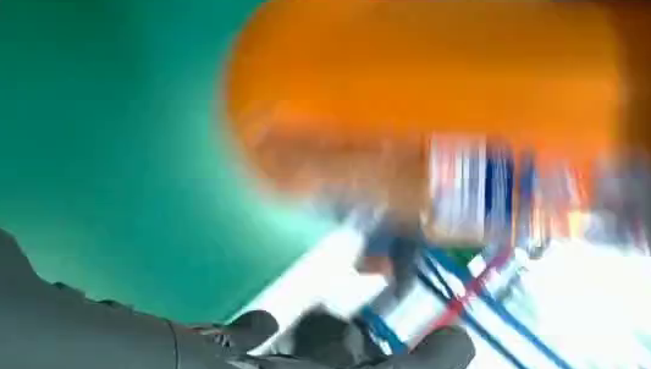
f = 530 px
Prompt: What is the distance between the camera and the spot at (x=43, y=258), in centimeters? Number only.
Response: 42.1

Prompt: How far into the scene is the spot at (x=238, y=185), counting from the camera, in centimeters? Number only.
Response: 56.9

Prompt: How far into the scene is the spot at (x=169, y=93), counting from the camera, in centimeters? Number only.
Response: 41.2

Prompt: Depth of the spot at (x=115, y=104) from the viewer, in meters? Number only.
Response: 0.381

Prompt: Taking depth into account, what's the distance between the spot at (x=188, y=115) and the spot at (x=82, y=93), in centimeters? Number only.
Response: 10.0

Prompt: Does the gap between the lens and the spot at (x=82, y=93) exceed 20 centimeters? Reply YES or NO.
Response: YES

